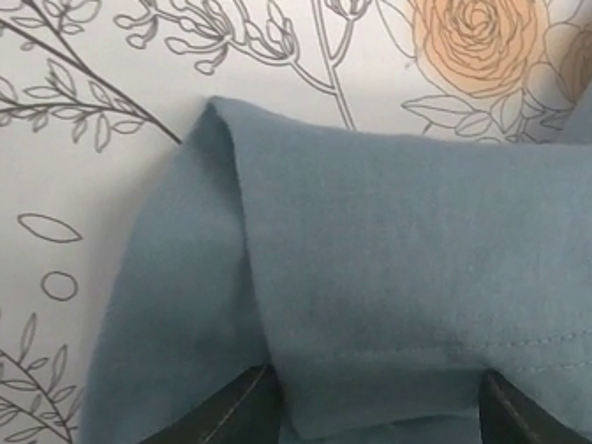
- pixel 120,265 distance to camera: 14.2 cm
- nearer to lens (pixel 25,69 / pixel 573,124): Pixel 25,69
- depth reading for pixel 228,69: 15.3 cm
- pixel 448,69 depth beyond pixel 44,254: 2.9 cm
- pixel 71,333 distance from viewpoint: 14.1 cm
